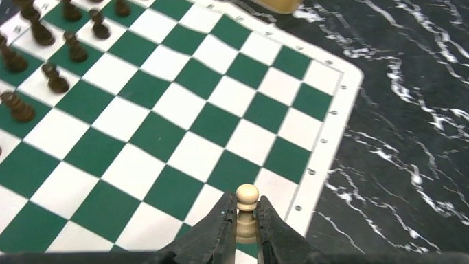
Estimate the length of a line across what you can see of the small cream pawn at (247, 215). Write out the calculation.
Real span ≈ 2.9 cm
Opposite edges: (247, 184), (247, 243)
Span in pixels = 243 - 184 = 59 px
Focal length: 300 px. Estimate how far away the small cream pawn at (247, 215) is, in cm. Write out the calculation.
Distance = focal length * real span / span in pixels = 300 * 2.9 / 59 = 14.7 cm
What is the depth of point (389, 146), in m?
0.30
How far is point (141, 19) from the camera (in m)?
0.31
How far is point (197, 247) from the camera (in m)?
0.08
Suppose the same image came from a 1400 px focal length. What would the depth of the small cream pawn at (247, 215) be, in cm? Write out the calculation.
Distance = focal length * real span / span in pixels = 1400 * 2.9 / 59 = 68.8 cm
